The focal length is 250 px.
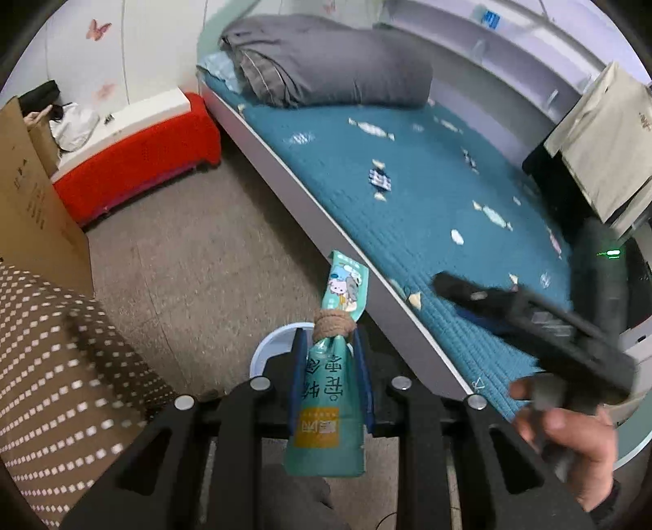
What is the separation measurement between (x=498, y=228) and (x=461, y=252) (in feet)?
0.82

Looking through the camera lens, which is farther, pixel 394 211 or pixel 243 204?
pixel 243 204

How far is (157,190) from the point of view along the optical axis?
964 mm

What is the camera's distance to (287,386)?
8.3 centimetres

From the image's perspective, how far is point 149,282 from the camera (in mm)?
770

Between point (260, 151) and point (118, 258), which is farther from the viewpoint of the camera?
point (118, 258)

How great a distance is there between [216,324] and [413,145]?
0.92 metres

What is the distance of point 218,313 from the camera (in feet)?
2.58

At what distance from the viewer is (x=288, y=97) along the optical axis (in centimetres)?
66.4

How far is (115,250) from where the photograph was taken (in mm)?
782

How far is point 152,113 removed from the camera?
2.214 ft

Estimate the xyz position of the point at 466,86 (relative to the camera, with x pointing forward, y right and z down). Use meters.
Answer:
(0.948, 0.781, -1.046)

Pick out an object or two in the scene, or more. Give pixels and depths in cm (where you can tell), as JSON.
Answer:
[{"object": "folded grey duvet", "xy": [334, 61], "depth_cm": 63.4}, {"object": "brown dotted cloth", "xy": [53, 367]}, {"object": "teal quilt", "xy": [407, 183], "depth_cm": 63.8}, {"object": "teal snack packet", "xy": [326, 403], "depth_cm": 9.5}, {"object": "brown band", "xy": [332, 323]}, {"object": "pale blue bin", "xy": [265, 352]}]

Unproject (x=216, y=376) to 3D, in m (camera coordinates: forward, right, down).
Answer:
(0.689, -0.350, 0.327)

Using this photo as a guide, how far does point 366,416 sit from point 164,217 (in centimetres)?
114.3

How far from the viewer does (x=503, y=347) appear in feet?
1.46

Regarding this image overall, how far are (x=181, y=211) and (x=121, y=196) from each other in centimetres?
32.0
